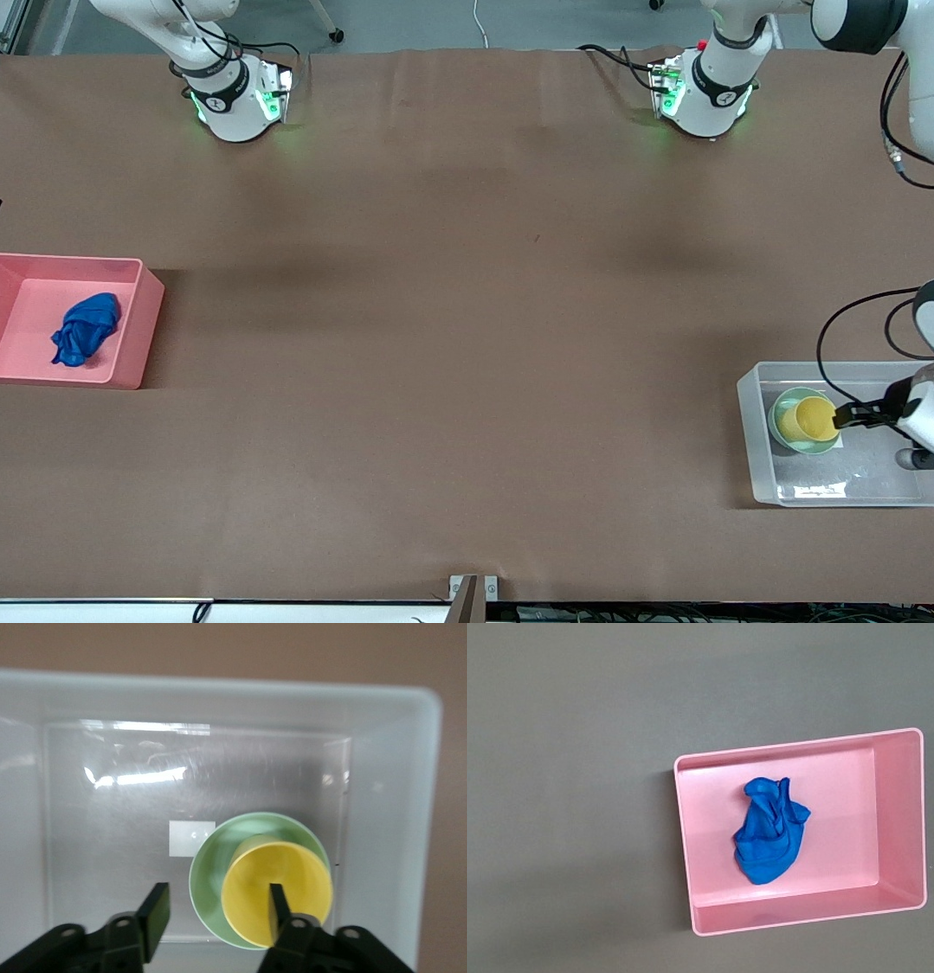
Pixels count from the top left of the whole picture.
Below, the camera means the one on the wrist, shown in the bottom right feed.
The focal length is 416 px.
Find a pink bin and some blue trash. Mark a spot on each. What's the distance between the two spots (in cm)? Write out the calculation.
Pink bin: pixel (793, 914), depth ≈ 59.0 cm
Blue trash: pixel (770, 844), depth ≈ 61.4 cm
Offset in the image plane ≈ 10.5 cm
Depth offset = 61.4 - 59.0 = 2.4 cm
Straight-line distance = sqrt(offset in the image plane^2 + depth offset^2) = sqrt(10.5^2 + 2.4^2) = 10.8 cm
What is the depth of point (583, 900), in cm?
65.4
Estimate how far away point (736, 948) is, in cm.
67.1
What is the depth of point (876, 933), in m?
0.67
